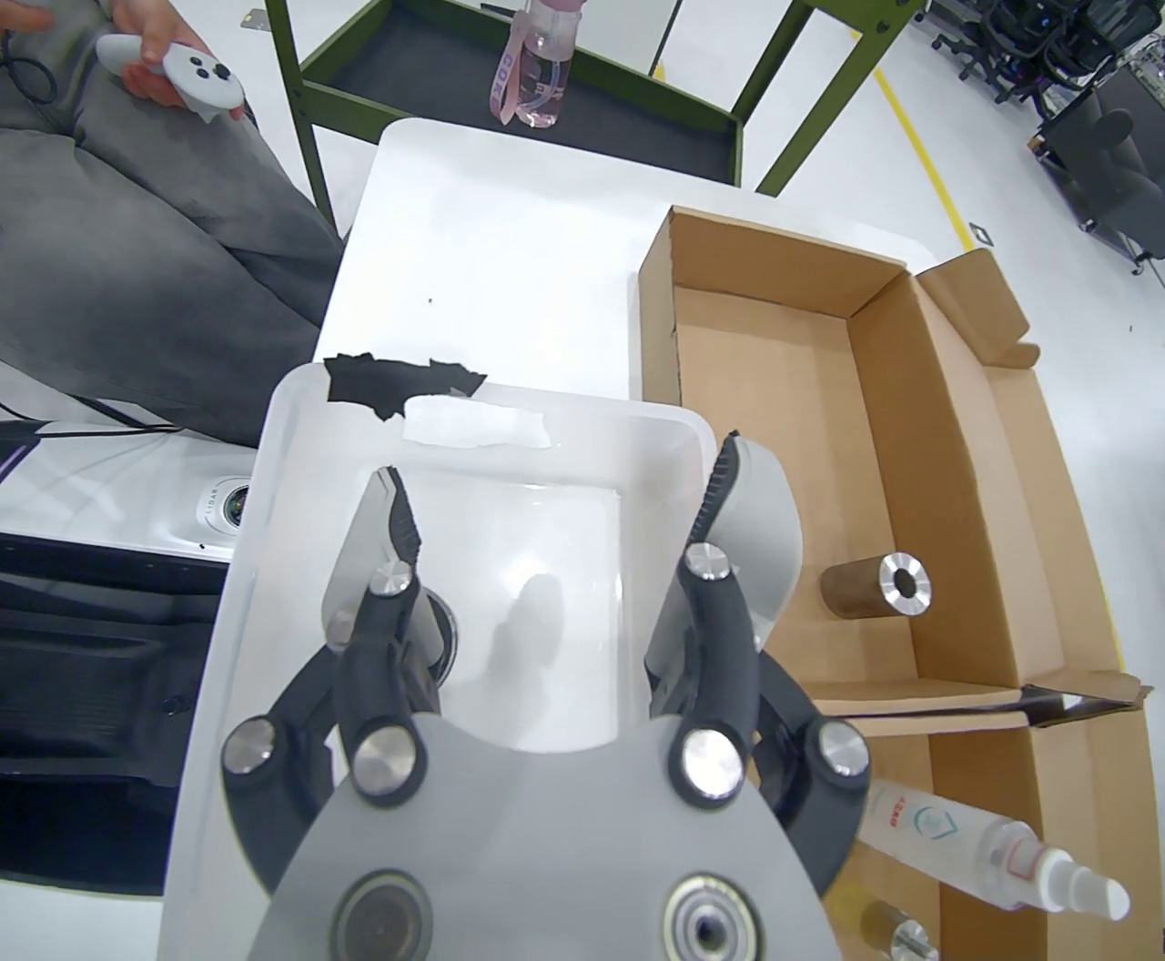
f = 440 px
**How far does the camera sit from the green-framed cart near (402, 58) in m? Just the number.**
0.677

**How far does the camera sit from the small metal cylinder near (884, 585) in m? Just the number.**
0.252

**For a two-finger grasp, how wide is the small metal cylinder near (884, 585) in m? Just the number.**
0.038

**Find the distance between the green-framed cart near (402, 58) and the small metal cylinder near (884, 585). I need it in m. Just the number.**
0.969

